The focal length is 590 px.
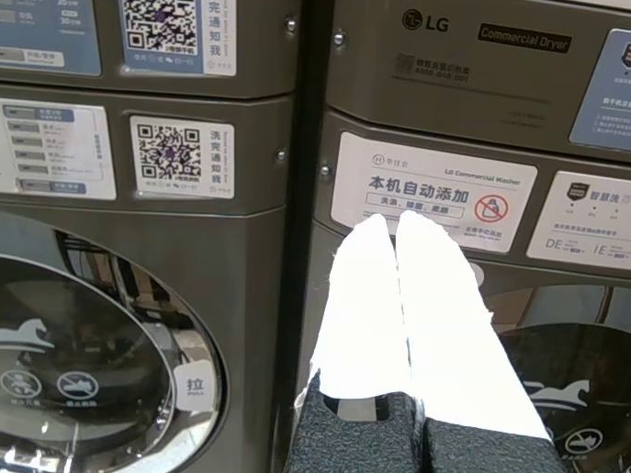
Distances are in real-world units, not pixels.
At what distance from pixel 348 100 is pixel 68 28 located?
24.9cm

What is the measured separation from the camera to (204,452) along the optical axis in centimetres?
90.0

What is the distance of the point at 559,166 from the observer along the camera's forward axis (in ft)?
1.804

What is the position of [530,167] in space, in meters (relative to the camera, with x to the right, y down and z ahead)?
(0.203, -0.065, 0.555)

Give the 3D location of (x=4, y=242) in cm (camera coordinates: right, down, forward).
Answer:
(-34.1, 0.8, 67.5)

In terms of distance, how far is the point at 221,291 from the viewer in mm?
717

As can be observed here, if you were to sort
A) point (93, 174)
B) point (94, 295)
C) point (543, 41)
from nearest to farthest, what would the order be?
point (543, 41), point (93, 174), point (94, 295)

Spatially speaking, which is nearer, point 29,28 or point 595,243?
point 29,28

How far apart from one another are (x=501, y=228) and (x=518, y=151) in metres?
0.087

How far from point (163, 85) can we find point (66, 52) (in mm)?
85

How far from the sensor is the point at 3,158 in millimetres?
602

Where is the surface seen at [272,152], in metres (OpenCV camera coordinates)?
(-0.043, -0.086, 0.621)

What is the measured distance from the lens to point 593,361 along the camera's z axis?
720 mm

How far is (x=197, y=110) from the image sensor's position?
0.578 metres

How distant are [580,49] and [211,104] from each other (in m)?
0.328

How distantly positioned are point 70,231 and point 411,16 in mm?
418

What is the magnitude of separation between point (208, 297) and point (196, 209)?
0.415 ft

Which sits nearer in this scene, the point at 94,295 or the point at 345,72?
the point at 345,72

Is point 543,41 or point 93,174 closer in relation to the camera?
point 543,41

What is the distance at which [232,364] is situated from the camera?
2.615ft

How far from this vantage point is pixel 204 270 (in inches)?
27.39

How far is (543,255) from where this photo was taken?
2.003ft

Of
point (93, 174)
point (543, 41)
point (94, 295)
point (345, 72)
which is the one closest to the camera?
point (543, 41)
